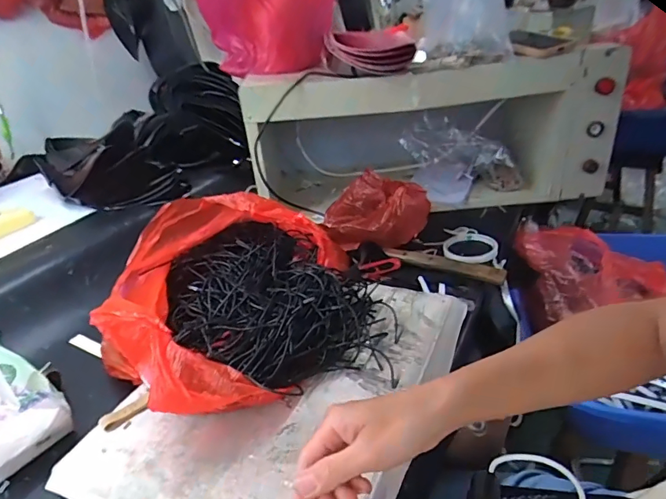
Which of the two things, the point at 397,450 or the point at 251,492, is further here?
the point at 251,492

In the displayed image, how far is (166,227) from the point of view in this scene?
687 millimetres

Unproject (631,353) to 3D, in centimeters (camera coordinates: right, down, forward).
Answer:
(23.2, 8.1, 36.0)

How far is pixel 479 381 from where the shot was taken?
0.346 m

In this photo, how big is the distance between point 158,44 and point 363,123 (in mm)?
705

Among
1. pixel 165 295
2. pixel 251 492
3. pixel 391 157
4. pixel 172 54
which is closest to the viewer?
pixel 251 492

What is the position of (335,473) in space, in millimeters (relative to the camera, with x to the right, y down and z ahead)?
(1, 153, 315)

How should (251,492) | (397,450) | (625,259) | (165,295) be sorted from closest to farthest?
(397,450), (251,492), (165,295), (625,259)

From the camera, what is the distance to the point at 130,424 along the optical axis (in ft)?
1.594

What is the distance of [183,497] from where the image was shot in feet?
1.339

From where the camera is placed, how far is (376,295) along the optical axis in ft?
2.085

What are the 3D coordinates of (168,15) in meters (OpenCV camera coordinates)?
(-0.442, -0.630, 1.246)

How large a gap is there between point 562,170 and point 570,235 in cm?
12.4

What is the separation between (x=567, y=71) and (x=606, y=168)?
7.92 inches

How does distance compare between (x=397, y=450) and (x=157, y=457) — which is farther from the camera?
(x=157, y=457)

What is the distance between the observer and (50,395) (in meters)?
0.491

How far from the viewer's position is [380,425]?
32.5 centimetres

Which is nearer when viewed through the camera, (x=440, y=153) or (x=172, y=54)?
(x=440, y=153)

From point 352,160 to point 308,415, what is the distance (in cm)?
75.2

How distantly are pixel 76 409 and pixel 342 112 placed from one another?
0.623 metres

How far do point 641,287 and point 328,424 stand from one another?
74.3 centimetres

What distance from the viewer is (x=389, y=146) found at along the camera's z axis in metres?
1.051

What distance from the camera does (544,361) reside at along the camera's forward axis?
36.1 centimetres
